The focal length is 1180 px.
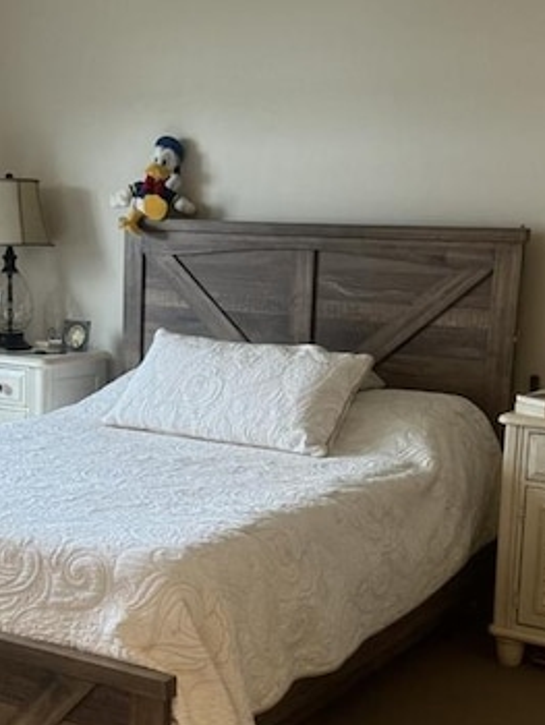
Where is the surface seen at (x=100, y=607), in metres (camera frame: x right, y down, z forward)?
(-0.36, 0.51, 2.39)

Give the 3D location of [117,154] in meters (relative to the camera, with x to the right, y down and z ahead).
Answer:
(-0.63, -0.84, 4.79)

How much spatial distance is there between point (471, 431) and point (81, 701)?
1.77 metres

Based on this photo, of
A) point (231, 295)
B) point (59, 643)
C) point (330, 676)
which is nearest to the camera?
point (59, 643)

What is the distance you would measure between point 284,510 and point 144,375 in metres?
1.29

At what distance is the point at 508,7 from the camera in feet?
13.2

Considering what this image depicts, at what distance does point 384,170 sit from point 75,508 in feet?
6.63

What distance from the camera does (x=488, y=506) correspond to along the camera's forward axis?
379 centimetres

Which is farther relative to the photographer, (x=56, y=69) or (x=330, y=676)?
(x=56, y=69)

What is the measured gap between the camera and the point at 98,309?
489 centimetres

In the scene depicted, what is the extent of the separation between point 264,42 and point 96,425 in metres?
1.61

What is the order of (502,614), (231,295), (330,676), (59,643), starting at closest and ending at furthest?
(59,643)
(330,676)
(502,614)
(231,295)

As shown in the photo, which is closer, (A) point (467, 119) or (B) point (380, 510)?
(B) point (380, 510)

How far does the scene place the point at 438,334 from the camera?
406 centimetres

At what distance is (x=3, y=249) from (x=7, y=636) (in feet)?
9.63

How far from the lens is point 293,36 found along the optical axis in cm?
439

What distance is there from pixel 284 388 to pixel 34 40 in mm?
2186

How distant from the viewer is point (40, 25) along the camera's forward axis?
194 inches

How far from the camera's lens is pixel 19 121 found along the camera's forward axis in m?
5.02

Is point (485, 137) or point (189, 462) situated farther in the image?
point (485, 137)

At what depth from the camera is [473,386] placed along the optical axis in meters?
4.01

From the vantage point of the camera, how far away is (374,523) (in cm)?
304

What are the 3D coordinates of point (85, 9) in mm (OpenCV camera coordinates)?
(-761, -1426, 4805)
